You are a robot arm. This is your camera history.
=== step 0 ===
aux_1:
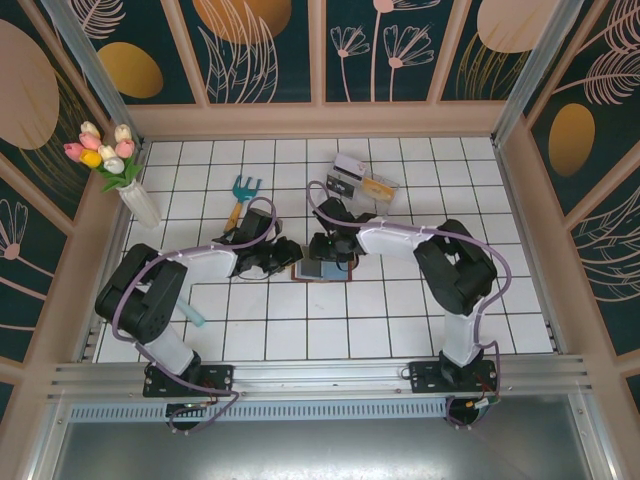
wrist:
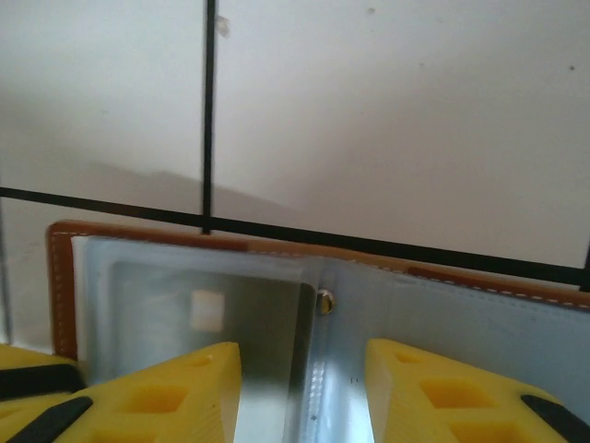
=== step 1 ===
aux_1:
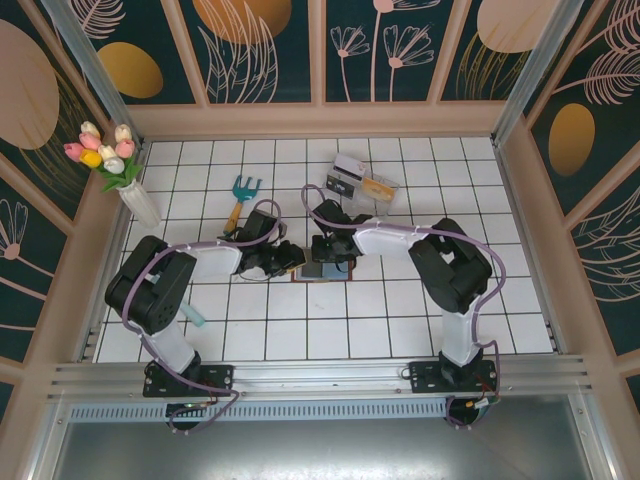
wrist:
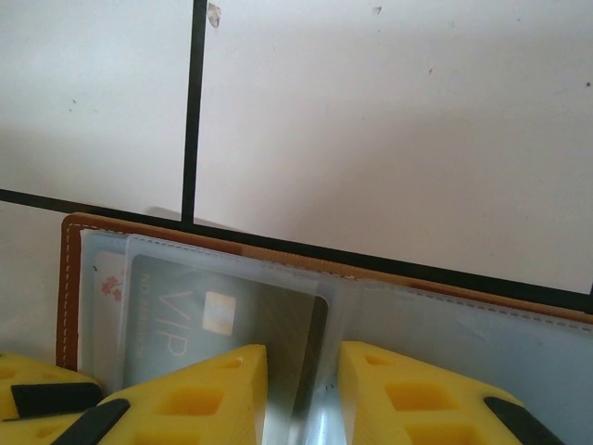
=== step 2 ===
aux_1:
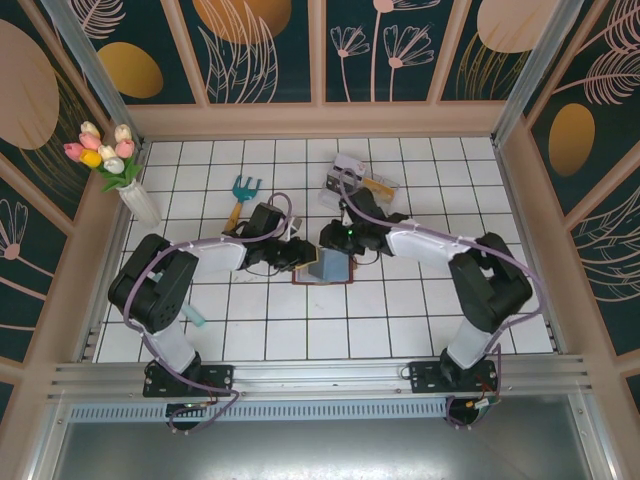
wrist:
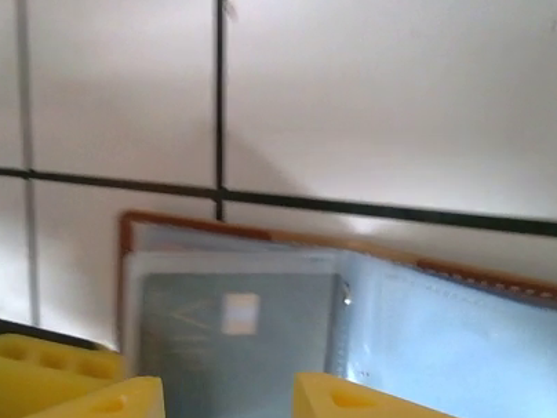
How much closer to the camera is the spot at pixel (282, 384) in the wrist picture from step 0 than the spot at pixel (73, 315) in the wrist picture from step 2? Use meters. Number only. 0.115
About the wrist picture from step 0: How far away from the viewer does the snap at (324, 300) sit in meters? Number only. 0.095
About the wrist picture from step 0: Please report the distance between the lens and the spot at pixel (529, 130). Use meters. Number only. 0.079
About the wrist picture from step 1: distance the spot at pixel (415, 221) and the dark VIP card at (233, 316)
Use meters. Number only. 0.054
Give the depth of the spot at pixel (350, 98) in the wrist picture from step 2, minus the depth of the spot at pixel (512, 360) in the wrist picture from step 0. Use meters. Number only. 0.066
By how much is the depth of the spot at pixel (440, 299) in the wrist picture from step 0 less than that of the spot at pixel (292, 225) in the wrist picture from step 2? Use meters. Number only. 0.075
